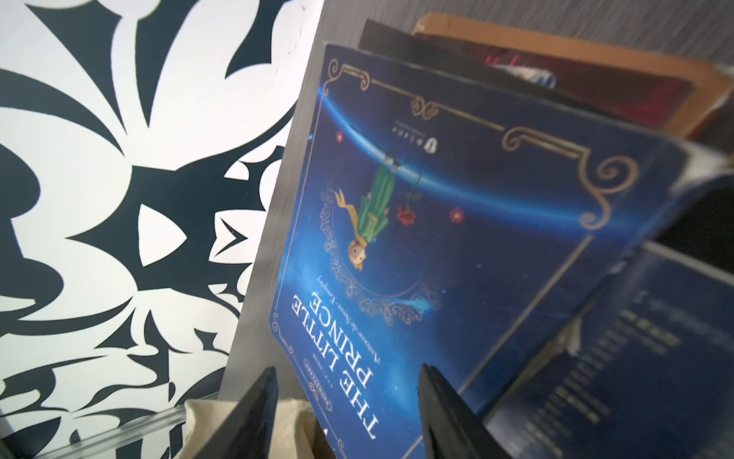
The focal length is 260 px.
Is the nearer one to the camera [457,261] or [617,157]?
[617,157]

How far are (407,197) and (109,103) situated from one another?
0.362 metres

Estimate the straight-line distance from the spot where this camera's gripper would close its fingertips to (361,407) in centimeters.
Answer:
7.1

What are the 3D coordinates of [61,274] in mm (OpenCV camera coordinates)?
(-428, 58, 376)

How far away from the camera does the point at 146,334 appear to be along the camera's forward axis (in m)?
0.527

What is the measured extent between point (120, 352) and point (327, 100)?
0.673m

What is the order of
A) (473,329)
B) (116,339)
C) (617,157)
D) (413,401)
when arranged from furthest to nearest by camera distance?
(116,339) > (413,401) > (473,329) > (617,157)

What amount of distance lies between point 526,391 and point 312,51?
1.207ft

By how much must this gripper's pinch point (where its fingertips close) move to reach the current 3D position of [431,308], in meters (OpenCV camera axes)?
(0.032, -0.021, 0.012)

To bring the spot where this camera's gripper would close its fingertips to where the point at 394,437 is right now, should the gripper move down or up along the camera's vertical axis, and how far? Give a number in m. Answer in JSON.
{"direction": "down", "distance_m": 0.048}

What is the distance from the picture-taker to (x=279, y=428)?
11.41 inches

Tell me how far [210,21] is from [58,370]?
25.06 inches

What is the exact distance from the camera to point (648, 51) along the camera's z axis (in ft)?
0.340

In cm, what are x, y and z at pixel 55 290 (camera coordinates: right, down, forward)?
(-44.8, 8.2, 38.5)

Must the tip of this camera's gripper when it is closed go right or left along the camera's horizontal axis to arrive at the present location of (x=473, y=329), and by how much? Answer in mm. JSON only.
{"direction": "right", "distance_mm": 43}

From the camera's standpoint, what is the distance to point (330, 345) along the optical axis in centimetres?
17.0

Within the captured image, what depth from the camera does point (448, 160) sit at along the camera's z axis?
0.091m

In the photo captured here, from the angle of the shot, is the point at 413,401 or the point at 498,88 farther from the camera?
the point at 413,401

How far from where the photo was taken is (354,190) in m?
0.132

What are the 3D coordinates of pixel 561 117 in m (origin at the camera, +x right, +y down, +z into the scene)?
(0.056, -0.029, 0.070)

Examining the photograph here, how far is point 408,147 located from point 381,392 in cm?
11.7

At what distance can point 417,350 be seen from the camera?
11.5 cm

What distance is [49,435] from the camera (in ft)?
1.878

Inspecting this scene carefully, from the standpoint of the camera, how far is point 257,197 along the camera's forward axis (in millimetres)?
441

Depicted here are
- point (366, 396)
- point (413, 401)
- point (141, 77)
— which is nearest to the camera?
point (413, 401)

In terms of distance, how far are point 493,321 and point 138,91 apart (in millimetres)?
394

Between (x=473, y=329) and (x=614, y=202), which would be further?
(x=473, y=329)
